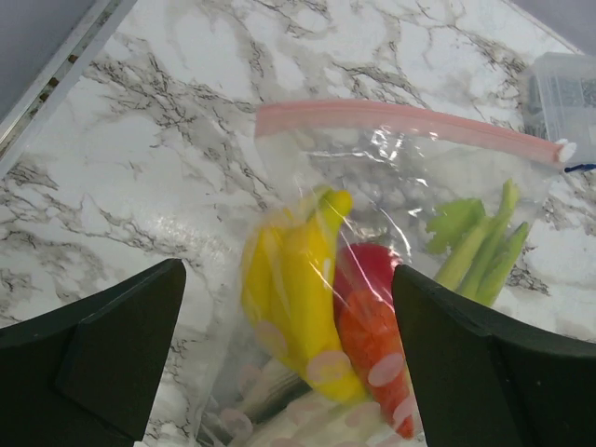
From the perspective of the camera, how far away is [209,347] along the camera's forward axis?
328mm

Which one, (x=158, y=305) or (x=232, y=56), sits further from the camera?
(x=232, y=56)

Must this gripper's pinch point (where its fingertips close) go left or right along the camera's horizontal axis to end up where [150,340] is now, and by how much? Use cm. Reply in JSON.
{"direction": "left", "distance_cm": 4.2}

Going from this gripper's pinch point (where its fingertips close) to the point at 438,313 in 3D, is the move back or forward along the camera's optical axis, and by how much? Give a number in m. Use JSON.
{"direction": "back", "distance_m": 0.051}

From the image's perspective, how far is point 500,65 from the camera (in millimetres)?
456

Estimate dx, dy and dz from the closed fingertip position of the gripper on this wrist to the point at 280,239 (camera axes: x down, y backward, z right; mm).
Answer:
(-12, -74, -6)

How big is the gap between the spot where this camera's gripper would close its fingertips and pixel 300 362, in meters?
0.09

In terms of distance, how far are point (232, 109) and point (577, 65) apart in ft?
1.39

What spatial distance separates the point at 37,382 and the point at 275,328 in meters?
0.16

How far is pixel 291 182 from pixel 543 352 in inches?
12.49

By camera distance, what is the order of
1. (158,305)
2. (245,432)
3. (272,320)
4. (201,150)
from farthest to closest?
(201,150) → (245,432) → (272,320) → (158,305)

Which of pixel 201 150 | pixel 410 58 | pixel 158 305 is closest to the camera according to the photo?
pixel 158 305

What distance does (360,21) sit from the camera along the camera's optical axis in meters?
0.42

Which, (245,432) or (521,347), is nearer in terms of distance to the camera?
(521,347)

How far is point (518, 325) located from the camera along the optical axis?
86 millimetres

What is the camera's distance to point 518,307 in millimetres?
409

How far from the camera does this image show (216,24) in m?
0.38

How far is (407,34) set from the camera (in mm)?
429

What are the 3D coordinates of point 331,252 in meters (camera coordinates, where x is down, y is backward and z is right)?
(0.015, -0.218, 0.019)

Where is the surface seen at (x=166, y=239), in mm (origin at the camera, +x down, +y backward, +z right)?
(11, -333, -123)

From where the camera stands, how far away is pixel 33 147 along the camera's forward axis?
0.32m

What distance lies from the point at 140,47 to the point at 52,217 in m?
0.18

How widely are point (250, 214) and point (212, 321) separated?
0.11m

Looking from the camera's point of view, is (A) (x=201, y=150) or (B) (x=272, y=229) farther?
(A) (x=201, y=150)

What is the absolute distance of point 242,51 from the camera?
0.38 m

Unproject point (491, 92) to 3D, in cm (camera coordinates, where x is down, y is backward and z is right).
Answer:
(-16.7, -44.6, 23.5)

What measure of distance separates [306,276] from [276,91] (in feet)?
0.80
